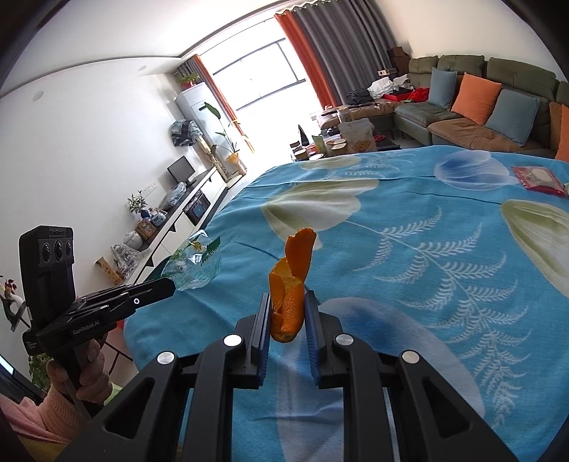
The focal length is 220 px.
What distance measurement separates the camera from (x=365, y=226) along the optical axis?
0.695ft

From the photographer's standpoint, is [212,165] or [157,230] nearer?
[157,230]

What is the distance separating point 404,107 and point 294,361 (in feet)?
7.224

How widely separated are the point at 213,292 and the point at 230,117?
12.410ft

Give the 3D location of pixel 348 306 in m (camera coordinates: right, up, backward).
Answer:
(0.047, -0.046, -0.159)

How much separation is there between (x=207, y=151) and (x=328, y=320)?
342.6 centimetres

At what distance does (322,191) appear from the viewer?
29.5cm

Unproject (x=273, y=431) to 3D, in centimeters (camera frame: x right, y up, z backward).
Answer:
(-0.9, -12.3, -10.6)

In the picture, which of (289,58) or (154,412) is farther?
(289,58)

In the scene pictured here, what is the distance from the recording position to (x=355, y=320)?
0.486 feet

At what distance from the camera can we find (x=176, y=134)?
2.591 metres

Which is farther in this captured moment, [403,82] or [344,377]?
[403,82]

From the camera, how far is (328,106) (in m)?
2.826

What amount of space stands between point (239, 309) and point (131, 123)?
2957 millimetres

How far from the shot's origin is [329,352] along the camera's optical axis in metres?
0.076

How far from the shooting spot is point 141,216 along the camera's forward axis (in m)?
1.913

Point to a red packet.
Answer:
[539,180]

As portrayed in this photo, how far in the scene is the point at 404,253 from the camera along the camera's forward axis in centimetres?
16.8
